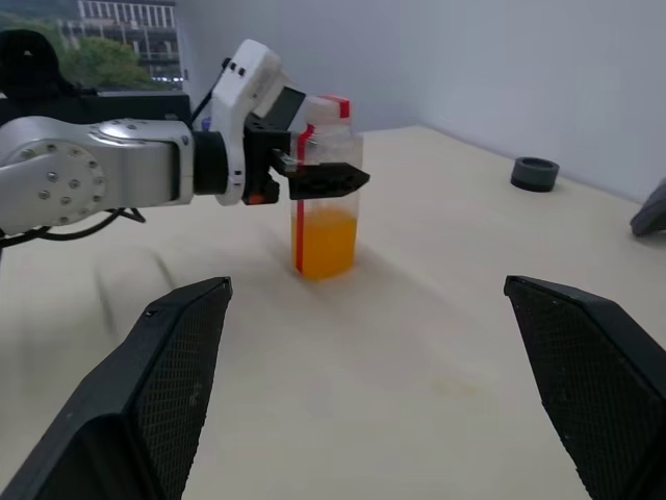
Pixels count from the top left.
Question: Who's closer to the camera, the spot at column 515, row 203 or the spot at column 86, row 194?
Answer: the spot at column 86, row 194

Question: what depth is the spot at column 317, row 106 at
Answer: 308mm

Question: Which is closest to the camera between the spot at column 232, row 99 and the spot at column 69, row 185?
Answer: the spot at column 69, row 185

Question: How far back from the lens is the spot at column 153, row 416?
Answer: 61mm

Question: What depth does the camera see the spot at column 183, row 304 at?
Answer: 76mm

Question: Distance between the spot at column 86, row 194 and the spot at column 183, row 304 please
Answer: 224mm

